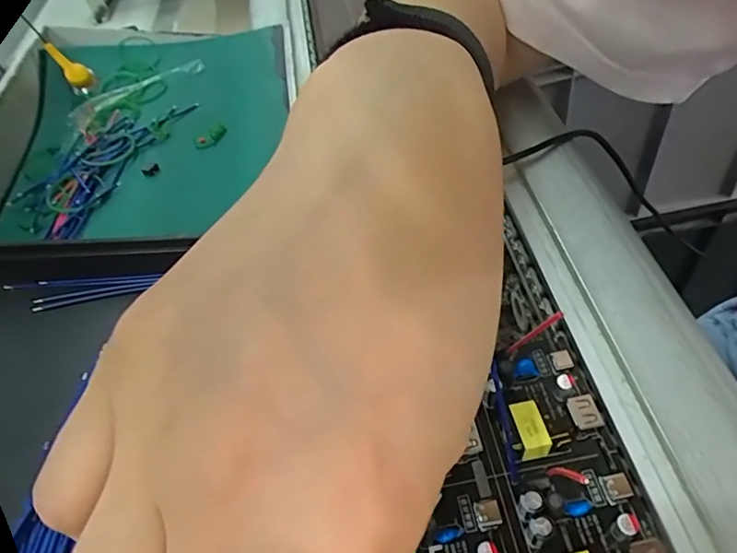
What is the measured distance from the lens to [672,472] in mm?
178

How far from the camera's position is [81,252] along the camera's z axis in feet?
0.758

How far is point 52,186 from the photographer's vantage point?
316 mm

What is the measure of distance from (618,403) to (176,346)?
0.558 feet

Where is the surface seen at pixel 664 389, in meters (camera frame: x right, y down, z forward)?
(0.109, 0.042, 0.190)

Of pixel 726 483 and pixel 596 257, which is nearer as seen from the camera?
pixel 726 483

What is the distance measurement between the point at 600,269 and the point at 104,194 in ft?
0.924

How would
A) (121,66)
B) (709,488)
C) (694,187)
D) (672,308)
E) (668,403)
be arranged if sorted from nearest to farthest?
(709,488), (668,403), (672,308), (121,66), (694,187)

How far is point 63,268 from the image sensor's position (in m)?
0.235

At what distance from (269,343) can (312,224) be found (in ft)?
0.085

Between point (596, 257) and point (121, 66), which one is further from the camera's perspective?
point (121, 66)

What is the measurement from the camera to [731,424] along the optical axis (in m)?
0.178

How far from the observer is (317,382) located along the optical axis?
87 mm

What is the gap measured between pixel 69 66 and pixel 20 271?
8.82 inches

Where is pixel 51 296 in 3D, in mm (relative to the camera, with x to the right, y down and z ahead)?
(-143, 9, 233)

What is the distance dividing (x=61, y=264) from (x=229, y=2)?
650 mm

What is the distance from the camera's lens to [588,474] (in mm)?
188

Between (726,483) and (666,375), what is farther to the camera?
(666,375)

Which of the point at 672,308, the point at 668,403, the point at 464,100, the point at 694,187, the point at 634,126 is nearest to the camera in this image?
the point at 464,100

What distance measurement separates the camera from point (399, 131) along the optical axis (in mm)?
114

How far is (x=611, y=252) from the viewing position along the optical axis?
23.3cm

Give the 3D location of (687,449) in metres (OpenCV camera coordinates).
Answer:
(0.109, 0.059, 0.176)

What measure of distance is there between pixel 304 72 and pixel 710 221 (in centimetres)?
64.0
